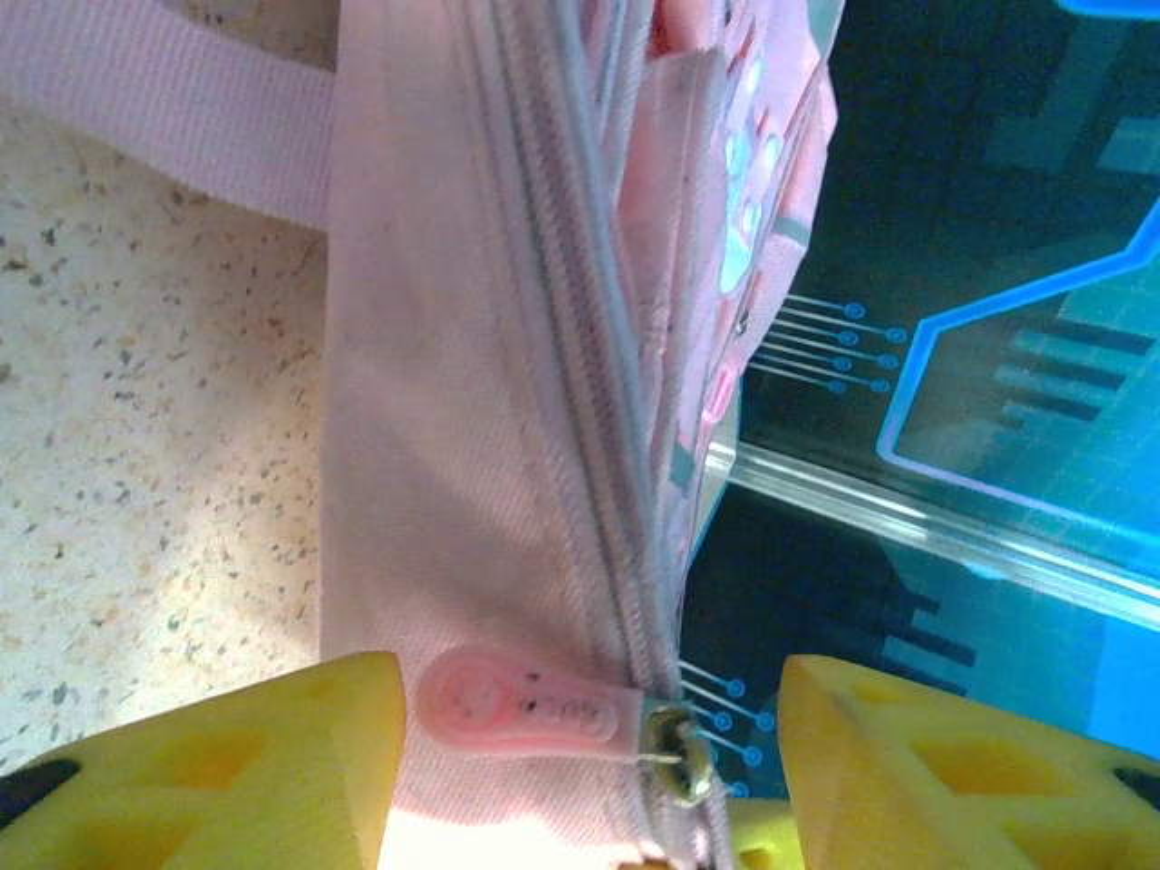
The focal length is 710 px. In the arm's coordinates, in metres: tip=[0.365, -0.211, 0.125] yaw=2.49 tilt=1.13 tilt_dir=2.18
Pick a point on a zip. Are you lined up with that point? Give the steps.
Zip: at (580, 363)
Spot straight below the gripper: (53, 433)
Error right in the image ~ 0.028 m
Error up in the image ~ 0.029 m
Image right, in the arm's axes = (cos(yaw), sin(yaw)) = (cos(2.49), sin(2.49)) = (-0.795, 0.606)
Image up, in the arm's axes = (-sin(yaw), cos(yaw)) = (-0.606, -0.795)
Move = error right * image right + error up * image up = 0.028 * (-0.795, 0.606) + 0.029 * (-0.606, -0.795) = (-0.040, -0.006) m
Target = tip + move = (0.365, -0.211) + (-0.040, -0.006) = (0.325, -0.217) m
Distance to move = sqrt((-0.040)**2 + (-0.006)**2) = 0.040 m
Lined up (within 0.02 m)? 0.040 >= 0.02, so no
